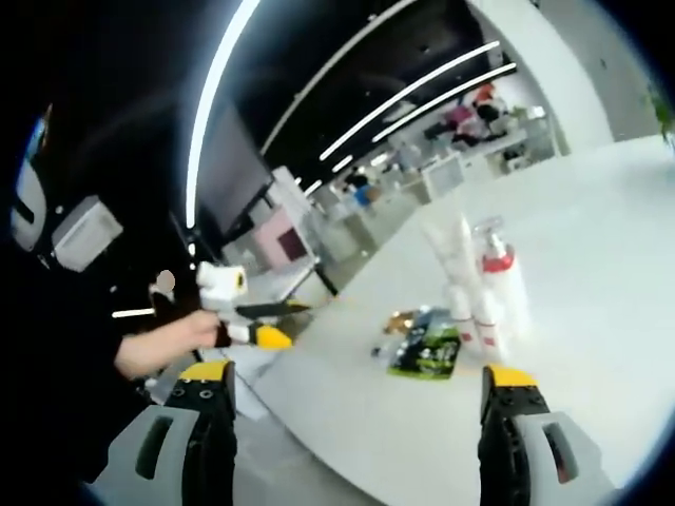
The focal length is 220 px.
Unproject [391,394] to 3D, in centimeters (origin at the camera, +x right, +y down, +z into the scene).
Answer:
(5.9, 19.3, 28.6)

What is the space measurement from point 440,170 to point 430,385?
176.8 cm

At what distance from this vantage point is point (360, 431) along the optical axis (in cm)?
25.1

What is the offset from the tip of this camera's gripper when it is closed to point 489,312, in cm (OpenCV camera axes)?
(12.9, -0.6, 6.5)

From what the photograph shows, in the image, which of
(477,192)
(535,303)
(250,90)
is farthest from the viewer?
(250,90)

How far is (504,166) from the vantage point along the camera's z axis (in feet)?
6.369

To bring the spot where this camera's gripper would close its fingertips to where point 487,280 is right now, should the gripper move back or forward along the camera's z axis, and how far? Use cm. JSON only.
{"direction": "forward", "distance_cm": 8.3}

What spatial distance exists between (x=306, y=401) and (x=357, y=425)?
0.485 ft

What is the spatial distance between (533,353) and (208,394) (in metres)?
0.315

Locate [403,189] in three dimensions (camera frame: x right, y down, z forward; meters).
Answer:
(0.662, -0.954, 2.691)

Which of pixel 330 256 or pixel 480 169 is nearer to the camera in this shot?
pixel 480 169

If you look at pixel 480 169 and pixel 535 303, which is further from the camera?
pixel 480 169

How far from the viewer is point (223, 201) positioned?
2.698 ft

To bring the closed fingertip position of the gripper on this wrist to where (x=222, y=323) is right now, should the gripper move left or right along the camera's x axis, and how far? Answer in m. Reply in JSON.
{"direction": "left", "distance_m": 0.218}

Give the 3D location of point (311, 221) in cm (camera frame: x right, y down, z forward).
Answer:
(-73.9, -78.7, 408.5)

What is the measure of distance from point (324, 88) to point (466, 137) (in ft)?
8.960

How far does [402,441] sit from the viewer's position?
205mm

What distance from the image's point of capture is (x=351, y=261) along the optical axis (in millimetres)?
3855

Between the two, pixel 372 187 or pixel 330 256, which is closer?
pixel 372 187

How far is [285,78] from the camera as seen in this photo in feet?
6.854

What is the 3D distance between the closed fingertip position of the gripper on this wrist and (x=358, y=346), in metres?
0.341

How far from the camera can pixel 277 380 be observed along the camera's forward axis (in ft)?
1.625

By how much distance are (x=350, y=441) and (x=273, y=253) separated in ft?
2.733

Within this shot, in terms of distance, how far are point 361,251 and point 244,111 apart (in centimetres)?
298.1

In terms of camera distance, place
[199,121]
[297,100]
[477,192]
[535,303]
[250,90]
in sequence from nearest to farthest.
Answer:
[535,303] < [477,192] < [199,121] < [250,90] < [297,100]

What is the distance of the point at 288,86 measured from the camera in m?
2.298

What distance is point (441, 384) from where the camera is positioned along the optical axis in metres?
0.252
